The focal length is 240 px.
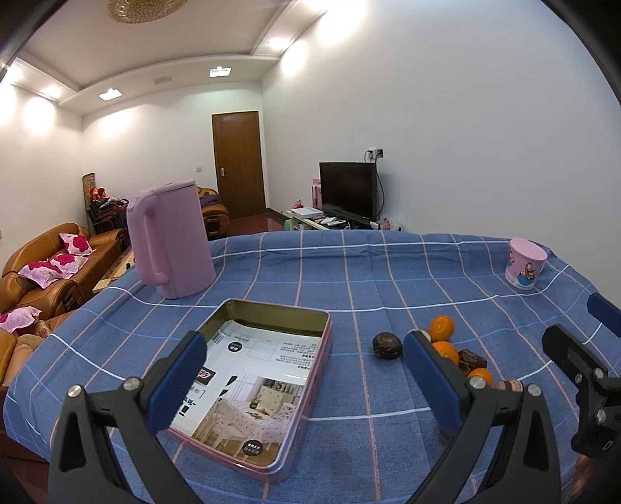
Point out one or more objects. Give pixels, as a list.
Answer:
- open tin [311,363]

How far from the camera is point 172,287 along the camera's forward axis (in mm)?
399

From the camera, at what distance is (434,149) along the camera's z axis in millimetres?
1142

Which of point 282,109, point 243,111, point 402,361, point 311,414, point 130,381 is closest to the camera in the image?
point 130,381

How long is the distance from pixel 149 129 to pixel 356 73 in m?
3.521

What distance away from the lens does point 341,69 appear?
159.8 centimetres

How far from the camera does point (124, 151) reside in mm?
2872

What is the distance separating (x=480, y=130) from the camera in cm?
81.7

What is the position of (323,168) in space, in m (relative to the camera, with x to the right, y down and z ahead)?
(0.182, -0.899, 2.074)

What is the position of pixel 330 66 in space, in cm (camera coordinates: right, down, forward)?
(25.8, -195.5, 171.4)

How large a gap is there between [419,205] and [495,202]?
0.554m

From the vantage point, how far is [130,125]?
9.028 feet

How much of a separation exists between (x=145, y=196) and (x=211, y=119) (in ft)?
13.785

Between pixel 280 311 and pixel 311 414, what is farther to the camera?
pixel 280 311

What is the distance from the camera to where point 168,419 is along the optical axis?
6.3 centimetres

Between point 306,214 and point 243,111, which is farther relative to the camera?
point 243,111

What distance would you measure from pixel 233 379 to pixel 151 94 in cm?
476.8

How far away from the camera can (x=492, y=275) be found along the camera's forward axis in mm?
410
